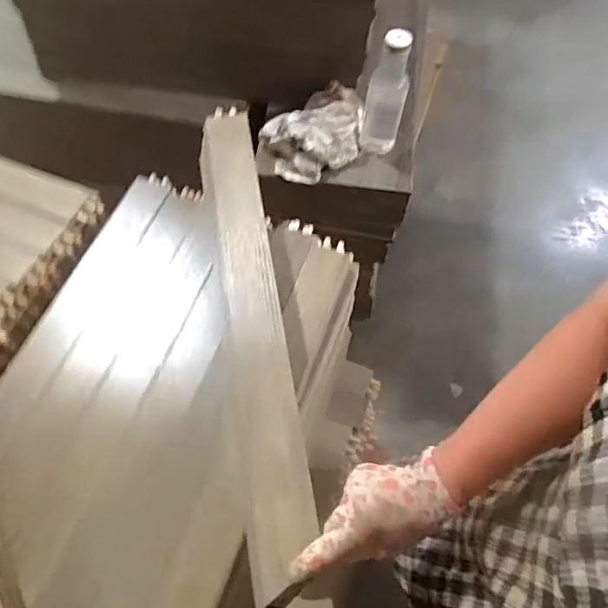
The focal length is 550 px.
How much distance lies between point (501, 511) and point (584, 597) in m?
0.22

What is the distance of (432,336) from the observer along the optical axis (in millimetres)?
1480

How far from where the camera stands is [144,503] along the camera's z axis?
1.963 ft

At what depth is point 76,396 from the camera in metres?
0.66

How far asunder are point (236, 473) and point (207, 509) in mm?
49

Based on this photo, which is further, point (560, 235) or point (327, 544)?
point (560, 235)

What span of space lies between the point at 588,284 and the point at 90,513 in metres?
1.33

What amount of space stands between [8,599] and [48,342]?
0.29 m

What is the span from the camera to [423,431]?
142.1 centimetres

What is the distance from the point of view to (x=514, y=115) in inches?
73.92

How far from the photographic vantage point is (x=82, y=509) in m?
0.58

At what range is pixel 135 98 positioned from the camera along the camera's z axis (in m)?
0.99

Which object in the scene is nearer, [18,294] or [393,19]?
[18,294]

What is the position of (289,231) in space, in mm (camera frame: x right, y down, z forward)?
(-20, -101, 762)

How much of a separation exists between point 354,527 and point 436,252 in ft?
3.62

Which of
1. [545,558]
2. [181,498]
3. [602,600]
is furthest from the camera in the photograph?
[181,498]

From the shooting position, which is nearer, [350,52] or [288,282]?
[288,282]

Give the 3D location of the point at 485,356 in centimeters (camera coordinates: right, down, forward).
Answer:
(48.5, 14.1, 147.3)

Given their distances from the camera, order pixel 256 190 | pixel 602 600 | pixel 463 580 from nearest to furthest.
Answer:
pixel 602 600 < pixel 463 580 < pixel 256 190

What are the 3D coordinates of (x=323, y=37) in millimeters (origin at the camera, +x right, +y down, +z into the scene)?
(32, -435, 898)

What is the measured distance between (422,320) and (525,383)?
1048 mm

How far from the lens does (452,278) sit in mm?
1463

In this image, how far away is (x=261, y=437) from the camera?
2.121 feet
